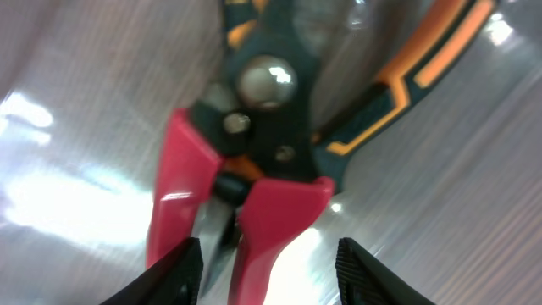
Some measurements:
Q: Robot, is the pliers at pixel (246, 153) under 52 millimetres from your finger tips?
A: yes
